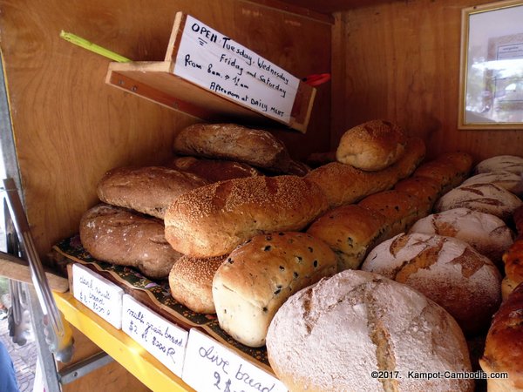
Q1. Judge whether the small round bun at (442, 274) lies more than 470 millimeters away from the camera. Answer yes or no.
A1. yes

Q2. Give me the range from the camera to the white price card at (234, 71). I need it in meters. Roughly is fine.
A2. 0.84 meters

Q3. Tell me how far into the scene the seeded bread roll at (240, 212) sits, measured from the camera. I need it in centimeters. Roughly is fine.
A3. 66 centimeters

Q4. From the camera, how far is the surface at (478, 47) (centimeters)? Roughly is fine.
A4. 102 centimeters

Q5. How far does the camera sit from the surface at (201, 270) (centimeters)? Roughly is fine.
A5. 66 centimeters

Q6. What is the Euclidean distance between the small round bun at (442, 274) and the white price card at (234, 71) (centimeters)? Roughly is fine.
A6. 48 centimeters

